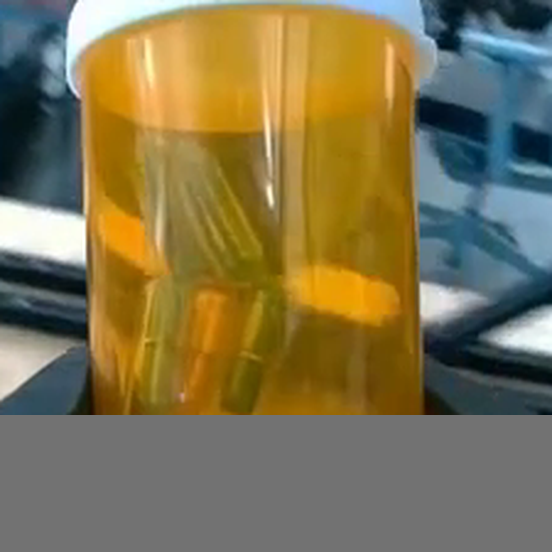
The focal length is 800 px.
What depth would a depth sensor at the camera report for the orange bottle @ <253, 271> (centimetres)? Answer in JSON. {"result_cm": 8.6}
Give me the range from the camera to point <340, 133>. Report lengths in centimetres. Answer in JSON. {"result_cm": 9.1}
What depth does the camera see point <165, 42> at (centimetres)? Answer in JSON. {"result_cm": 9.1}
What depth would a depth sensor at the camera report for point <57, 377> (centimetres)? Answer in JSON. {"result_cm": 9.2}
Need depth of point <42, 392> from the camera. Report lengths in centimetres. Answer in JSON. {"result_cm": 8.6}
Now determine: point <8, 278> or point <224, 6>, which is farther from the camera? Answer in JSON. {"result": "point <8, 278>"}
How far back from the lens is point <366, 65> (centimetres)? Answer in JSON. {"result_cm": 9.4}
